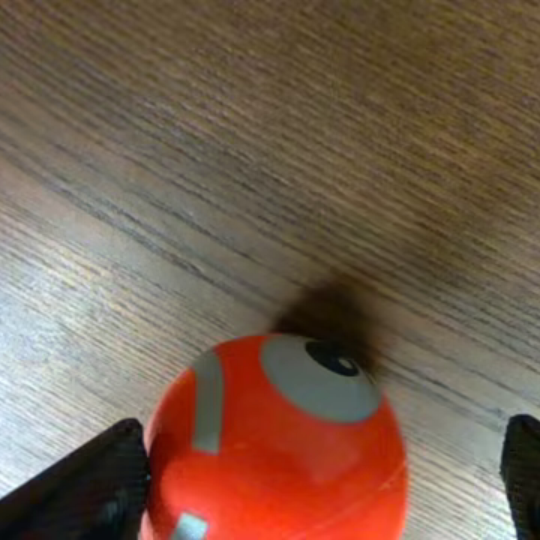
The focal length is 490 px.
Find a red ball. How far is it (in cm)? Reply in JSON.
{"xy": [275, 443], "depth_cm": 8.5}
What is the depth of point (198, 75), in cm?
12.0
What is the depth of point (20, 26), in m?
0.12
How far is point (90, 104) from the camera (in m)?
0.13
